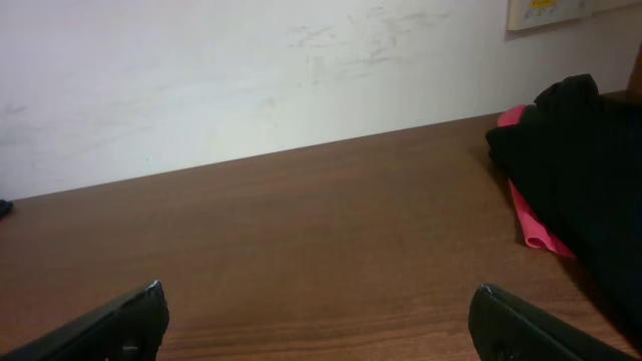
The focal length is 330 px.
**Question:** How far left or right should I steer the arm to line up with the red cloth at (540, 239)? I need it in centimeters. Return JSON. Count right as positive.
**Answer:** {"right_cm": 21.2}

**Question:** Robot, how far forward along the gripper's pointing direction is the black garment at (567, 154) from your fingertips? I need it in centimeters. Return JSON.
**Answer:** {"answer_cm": 27.8}

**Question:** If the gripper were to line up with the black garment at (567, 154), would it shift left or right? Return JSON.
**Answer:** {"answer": "right"}

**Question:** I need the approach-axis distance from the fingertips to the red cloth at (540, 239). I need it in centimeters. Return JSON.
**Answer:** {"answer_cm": 18.7}

